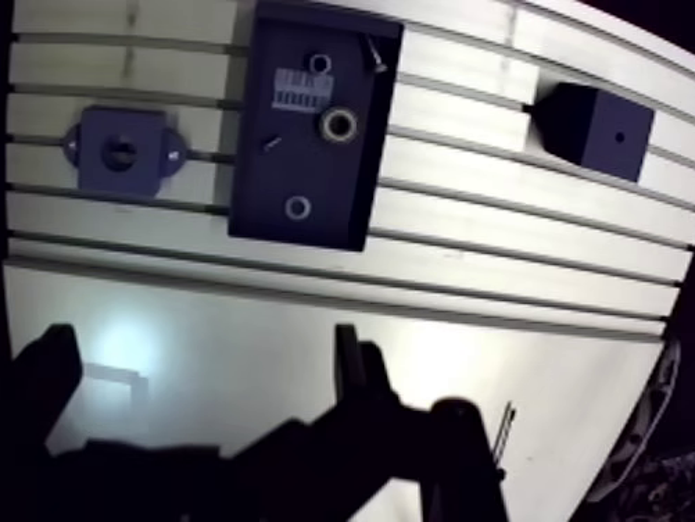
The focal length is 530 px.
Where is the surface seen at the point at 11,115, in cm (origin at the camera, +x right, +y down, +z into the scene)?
(-31.8, -14.3, 42.2)

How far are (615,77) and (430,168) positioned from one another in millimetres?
230

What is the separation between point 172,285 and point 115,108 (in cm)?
18.0

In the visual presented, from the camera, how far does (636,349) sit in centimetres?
60.4

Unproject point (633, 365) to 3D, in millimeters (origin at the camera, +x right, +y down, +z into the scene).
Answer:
(377, 133, 614)

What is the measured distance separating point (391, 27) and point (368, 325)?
29.1 cm

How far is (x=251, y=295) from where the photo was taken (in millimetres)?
517

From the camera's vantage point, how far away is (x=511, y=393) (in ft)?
1.972

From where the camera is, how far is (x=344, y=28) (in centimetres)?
41.3

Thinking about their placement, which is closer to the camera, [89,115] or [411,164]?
[89,115]

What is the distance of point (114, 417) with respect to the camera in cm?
54.5

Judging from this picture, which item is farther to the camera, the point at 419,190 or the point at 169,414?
the point at 169,414

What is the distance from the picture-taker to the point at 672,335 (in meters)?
0.617

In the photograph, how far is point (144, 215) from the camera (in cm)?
48.0

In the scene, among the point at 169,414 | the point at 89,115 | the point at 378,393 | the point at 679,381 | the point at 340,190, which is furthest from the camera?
the point at 679,381

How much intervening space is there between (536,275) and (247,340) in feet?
1.040

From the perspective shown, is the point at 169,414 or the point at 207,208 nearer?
the point at 207,208

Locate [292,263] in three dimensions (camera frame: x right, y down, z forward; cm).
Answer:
(-5.4, 0.2, 51.7)

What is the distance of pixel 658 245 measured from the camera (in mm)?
566

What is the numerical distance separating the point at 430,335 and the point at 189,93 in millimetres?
340

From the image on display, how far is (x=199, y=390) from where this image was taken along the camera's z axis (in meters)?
0.547

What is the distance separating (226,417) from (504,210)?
14.61 inches

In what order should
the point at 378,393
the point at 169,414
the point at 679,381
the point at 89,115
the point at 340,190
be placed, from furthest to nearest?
the point at 679,381 > the point at 169,414 > the point at 340,190 > the point at 89,115 > the point at 378,393
